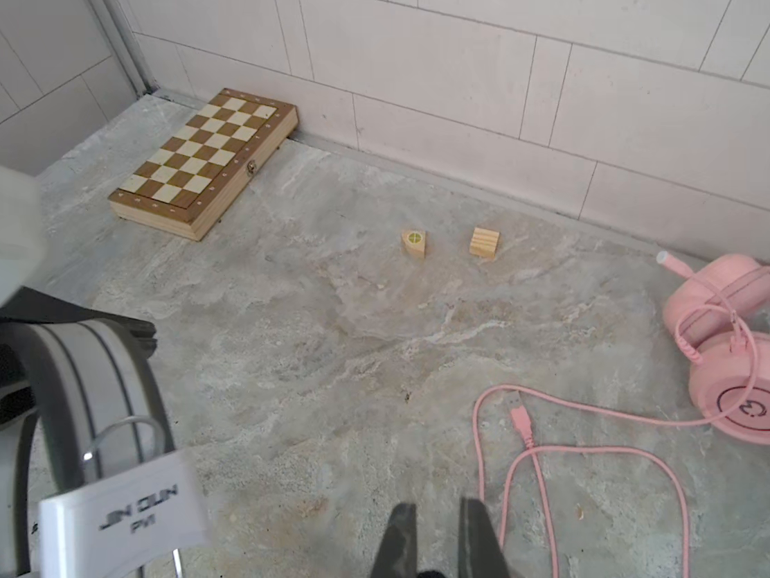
Q1. Is the pink headset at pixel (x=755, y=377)'s pixel x-coordinate less than half the image width?
[1] no
[2] yes
A1. [1] no

Q2. If someone looks at this photo as it is, which side, left or right, should they search for the wooden chessboard at pixel (x=178, y=195)?
[1] right
[2] left
A2. [2] left

Q3. The pink headset gets reached by a sideways scan starting at the image centre if the scan goes which way, left or right?
[1] left
[2] right
A3. [2] right

